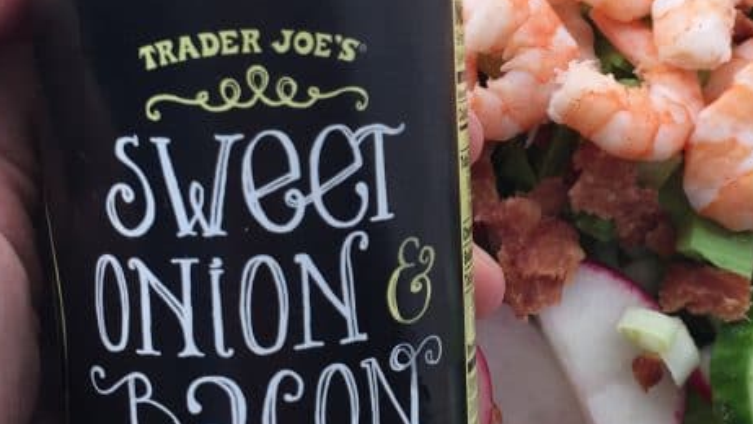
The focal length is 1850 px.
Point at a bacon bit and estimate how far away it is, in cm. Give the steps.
Location: (530, 251)
Edges: (506, 198), (553, 302)
Size in the image = √((553 − 506)² + (302 − 198)²) = 114 px
True size ≈ 2.5 cm
Distance from the camera = focal length × true size ÷ size in the image = 1850 × 2.5 ÷ 114 = 40.6 cm
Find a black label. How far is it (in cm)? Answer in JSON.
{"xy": [261, 335], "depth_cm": 29.1}
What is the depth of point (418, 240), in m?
0.301
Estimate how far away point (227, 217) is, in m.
0.288
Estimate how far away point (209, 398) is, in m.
0.291
